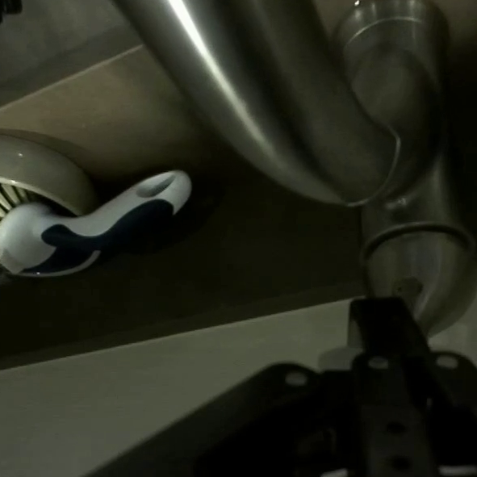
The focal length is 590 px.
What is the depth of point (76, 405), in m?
0.447
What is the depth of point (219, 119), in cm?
12.4
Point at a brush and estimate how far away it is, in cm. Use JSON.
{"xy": [40, 243], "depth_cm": 41.0}
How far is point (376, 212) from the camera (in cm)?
25.3
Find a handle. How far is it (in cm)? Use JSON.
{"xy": [140, 211], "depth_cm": 38.6}
